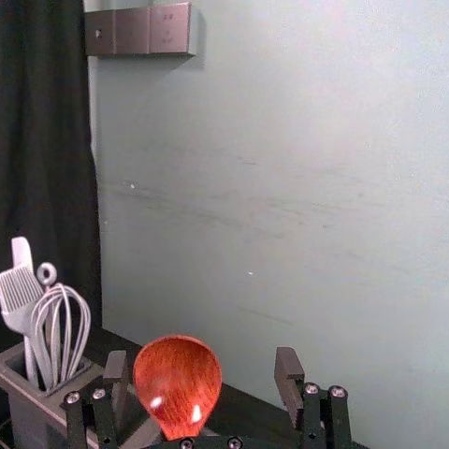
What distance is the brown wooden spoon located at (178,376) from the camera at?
approx. 25.7 cm

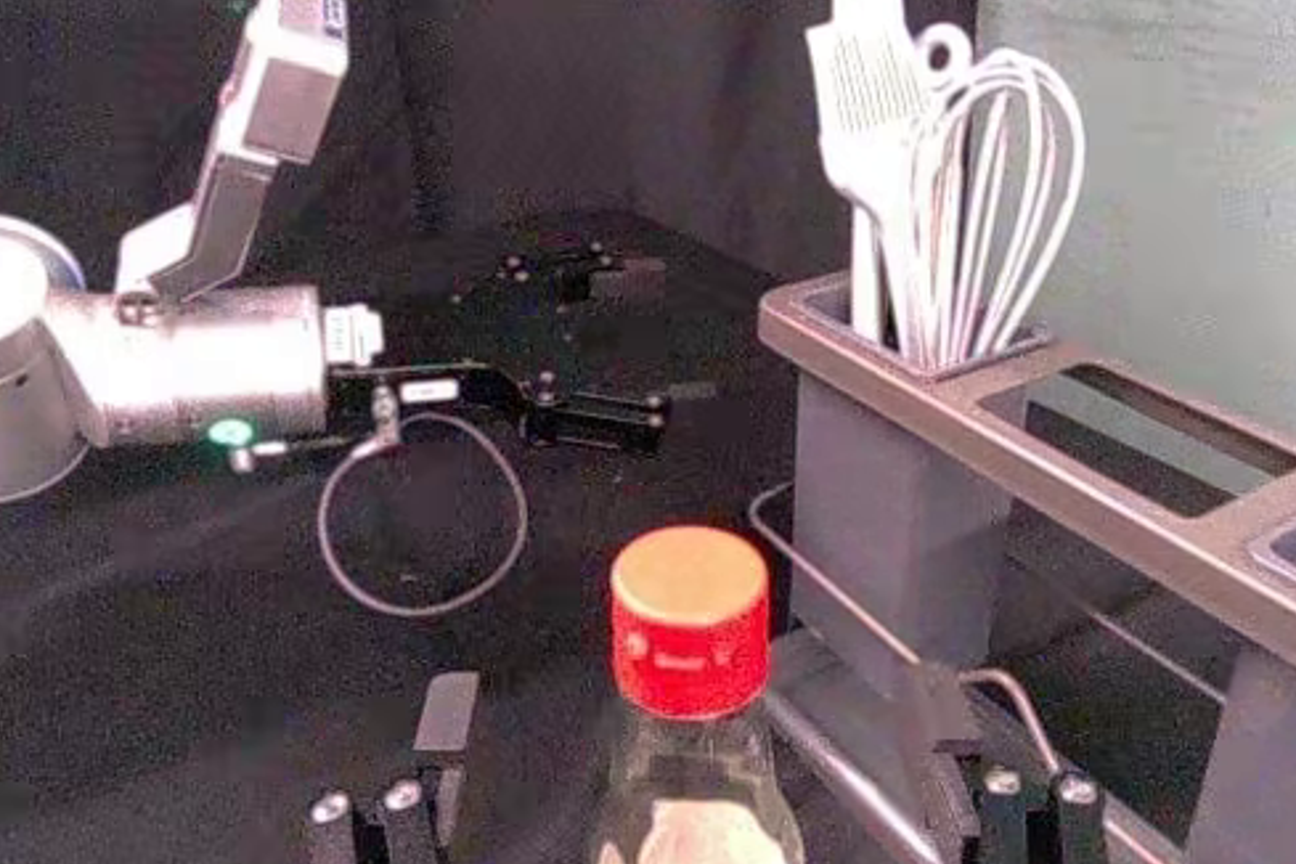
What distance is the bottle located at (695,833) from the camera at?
approx. 19.7 cm

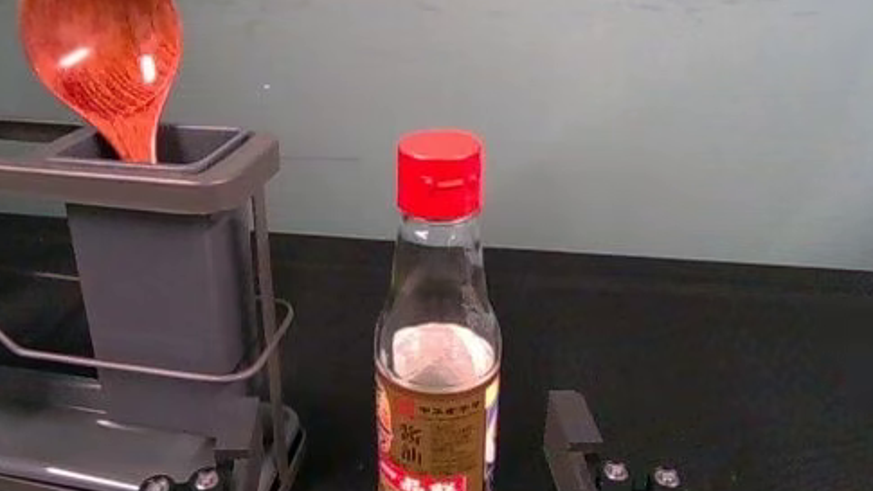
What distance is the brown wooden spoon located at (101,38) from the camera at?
approx. 28.4 cm

